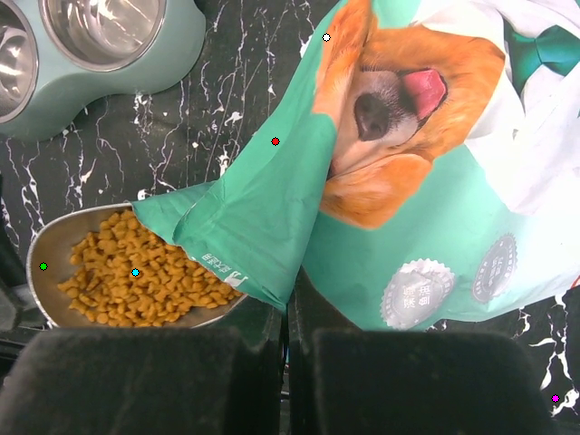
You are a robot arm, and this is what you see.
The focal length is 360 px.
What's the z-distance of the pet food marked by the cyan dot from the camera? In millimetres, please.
202 millimeters
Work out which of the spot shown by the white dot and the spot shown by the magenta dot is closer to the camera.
the spot shown by the white dot
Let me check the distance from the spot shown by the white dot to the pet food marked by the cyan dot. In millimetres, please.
158 millimeters
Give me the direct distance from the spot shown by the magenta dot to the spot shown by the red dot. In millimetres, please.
417 millimeters
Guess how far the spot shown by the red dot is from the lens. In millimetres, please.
129 millimeters
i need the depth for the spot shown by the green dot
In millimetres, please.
192 millimeters
